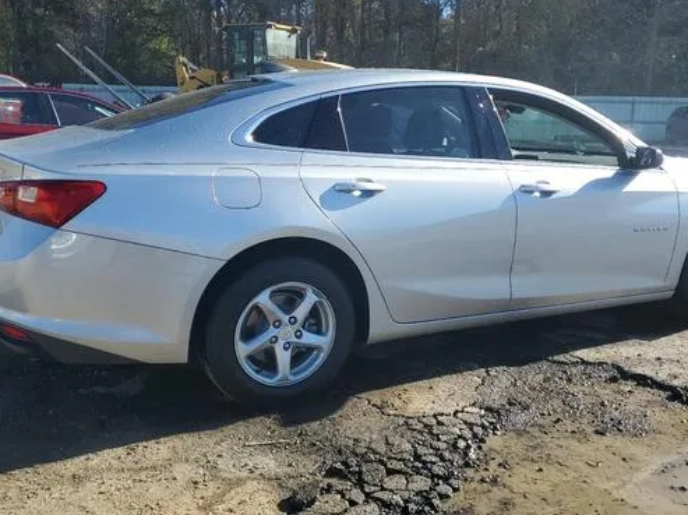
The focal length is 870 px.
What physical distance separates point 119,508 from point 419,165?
7.31ft

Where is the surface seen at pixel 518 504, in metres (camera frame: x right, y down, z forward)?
(0.68, 0.97, 3.41)

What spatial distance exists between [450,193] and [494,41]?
4226 cm

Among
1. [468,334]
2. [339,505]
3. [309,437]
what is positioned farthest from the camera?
[468,334]

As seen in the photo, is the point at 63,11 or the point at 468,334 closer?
the point at 468,334

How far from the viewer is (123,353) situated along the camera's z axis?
12.9 feet

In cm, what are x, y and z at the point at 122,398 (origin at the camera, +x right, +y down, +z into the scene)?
(-111, 70, 441)

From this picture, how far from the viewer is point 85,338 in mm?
3858

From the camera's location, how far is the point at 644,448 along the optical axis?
391cm

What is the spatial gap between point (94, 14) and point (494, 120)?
1353 inches

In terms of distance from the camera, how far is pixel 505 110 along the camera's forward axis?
5.02 metres

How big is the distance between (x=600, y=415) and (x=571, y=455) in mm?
522

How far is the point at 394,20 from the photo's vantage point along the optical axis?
4443cm

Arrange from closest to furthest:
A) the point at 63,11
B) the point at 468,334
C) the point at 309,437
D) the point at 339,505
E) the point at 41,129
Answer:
the point at 339,505 < the point at 309,437 < the point at 468,334 < the point at 41,129 < the point at 63,11

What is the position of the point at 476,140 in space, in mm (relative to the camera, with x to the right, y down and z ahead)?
(734, -649, 4798)

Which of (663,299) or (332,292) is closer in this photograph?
(332,292)

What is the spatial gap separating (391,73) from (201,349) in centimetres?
187

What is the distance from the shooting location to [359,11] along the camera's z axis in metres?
43.1

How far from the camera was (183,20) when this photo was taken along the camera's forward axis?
141ft

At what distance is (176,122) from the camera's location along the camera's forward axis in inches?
166

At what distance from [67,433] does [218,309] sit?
88 cm

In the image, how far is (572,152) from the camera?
537cm
